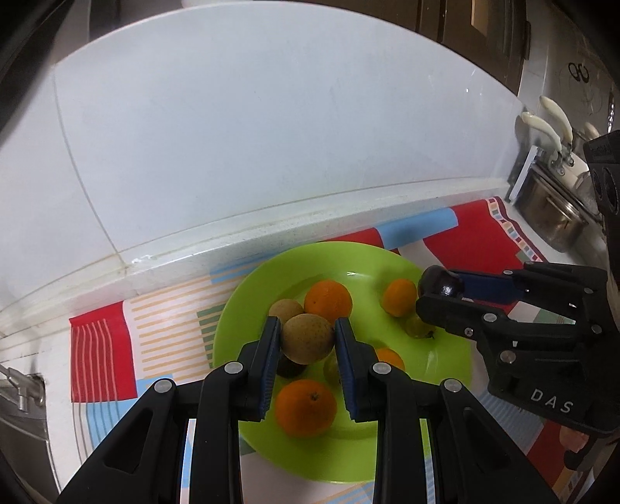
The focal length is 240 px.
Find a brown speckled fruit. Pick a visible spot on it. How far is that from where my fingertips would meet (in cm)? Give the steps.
Where the fingertips would meet: at (306, 325), depth ≈ 13.1 cm
Brown speckled fruit: at (306, 342), depth ≈ 10.0 cm
Forward = object depth - fingertip depth = 10.0 - 13.1 = -3.1 cm
Right of the fingertips ≈ 0.0 cm
Down from the fingertips ≈ 0.0 cm
Straight-line distance = sqrt(forward^2 + right^2 + down^2) = sqrt((-3.1)^2 + 0.0^2 + 0.0^2) = 3.1 cm
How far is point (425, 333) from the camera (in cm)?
18.0
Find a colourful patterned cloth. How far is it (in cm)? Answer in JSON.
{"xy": [126, 345], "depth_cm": 16.7}
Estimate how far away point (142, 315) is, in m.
0.185
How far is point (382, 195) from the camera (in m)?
0.262
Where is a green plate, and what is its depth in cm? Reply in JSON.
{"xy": [343, 454], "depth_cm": 12.1}
